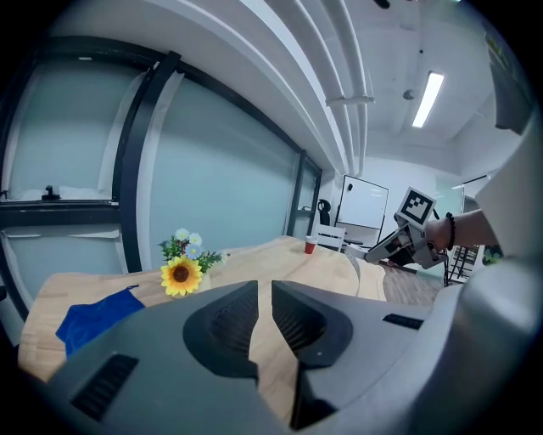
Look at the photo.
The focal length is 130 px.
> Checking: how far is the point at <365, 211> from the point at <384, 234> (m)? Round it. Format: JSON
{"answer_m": 0.99}
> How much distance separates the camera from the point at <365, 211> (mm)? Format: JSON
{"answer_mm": 2185}
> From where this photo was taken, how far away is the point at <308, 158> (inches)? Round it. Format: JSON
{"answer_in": 69}
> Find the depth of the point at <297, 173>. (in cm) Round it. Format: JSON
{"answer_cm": 167}
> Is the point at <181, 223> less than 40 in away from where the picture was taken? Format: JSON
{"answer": true}
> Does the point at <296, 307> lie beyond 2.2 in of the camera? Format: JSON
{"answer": true}
